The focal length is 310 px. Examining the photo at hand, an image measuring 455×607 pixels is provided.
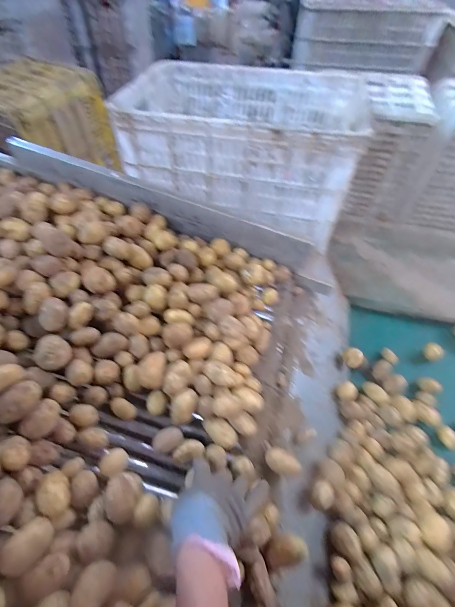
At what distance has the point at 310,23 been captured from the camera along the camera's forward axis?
123.1 centimetres

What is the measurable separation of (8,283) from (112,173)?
0.347m

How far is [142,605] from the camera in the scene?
35.2 centimetres

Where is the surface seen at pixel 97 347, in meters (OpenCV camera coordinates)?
(-0.227, 0.077, 0.520)

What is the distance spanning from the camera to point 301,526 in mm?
520

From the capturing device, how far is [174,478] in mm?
471

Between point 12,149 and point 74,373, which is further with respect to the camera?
point 12,149

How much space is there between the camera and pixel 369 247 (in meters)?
0.957

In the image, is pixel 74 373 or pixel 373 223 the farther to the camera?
pixel 373 223

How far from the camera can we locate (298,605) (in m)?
0.449

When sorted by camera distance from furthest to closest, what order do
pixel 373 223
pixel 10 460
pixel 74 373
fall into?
pixel 373 223
pixel 74 373
pixel 10 460

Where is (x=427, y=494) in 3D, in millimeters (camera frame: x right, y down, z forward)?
(389, 374, 610)

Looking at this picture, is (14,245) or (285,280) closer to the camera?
(14,245)

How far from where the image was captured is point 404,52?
47.66 inches

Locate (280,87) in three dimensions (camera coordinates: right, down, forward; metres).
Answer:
(0.138, -0.566, 0.824)

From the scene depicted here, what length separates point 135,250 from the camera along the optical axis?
0.606m

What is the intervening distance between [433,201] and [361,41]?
75.2cm

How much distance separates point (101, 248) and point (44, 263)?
10.4 centimetres

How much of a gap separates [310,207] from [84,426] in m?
0.605

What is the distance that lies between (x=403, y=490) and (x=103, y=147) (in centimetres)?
125.9

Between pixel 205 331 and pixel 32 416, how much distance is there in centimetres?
30.9

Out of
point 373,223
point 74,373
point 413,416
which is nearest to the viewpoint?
point 74,373

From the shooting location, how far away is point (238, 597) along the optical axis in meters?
0.414
